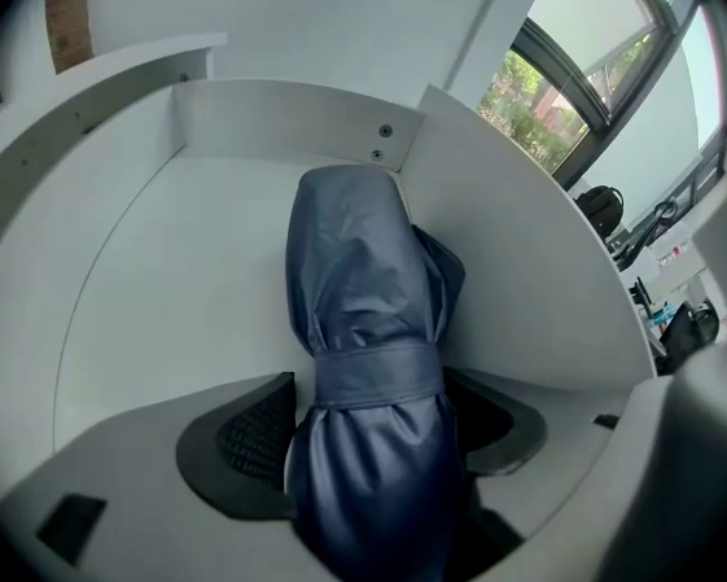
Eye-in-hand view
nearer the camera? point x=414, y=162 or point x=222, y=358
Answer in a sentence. Comparing point x=414, y=162 and point x=222, y=358, the smaller distance from the camera belongs to point x=222, y=358.
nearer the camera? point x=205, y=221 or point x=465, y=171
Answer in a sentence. Comparing point x=205, y=221 and point x=465, y=171, the smaller distance from the camera belongs to point x=465, y=171.
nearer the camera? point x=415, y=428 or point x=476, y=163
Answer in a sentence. Comparing point x=415, y=428 and point x=476, y=163, the smaller distance from the camera belongs to point x=415, y=428.
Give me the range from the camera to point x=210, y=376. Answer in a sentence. Point x=210, y=376 lies at roughly 10.1 cm from the camera.
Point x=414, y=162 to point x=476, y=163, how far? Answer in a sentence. The estimated distance from point x=476, y=163 to point x=414, y=162 is 9.6 cm.
